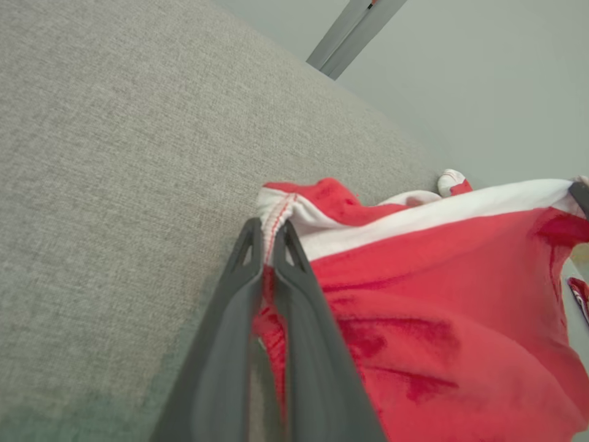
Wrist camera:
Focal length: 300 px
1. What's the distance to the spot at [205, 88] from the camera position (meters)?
0.17
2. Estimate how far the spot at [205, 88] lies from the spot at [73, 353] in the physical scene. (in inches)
6
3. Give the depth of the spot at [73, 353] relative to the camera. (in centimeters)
8
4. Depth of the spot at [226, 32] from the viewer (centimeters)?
22
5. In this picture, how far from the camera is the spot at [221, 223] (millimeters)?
135
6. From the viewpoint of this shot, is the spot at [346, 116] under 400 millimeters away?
yep
